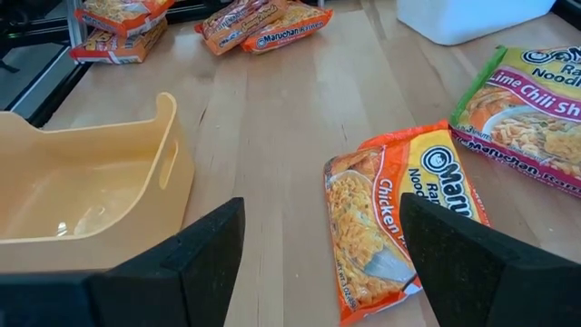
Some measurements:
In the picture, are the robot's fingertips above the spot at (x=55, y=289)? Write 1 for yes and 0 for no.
1.
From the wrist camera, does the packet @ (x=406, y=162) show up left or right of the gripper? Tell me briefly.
Measured against the claw, the packet @ (x=406, y=162) lies right.
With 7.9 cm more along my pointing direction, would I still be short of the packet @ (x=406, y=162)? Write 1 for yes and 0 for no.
1
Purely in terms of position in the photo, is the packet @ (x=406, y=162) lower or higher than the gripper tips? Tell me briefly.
The packet @ (x=406, y=162) is higher in the photo.
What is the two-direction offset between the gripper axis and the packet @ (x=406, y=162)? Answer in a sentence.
It's 8.3 cm to the right and 2.7 cm down in the gripper's frame.
